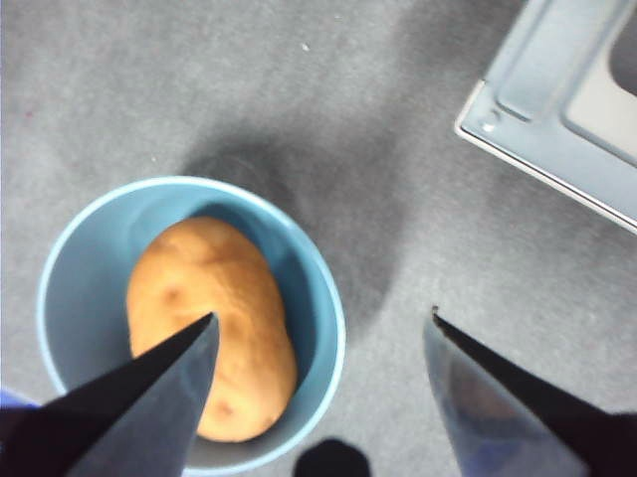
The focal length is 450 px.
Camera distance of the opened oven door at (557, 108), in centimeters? 15.1 cm
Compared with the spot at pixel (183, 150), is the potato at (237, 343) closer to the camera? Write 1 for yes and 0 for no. 1
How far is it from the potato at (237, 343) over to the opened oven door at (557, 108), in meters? 0.137 m
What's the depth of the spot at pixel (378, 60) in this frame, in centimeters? 19.6 cm
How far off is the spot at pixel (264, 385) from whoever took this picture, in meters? 0.166 m
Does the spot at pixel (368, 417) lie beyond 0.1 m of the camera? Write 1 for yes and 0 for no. 1
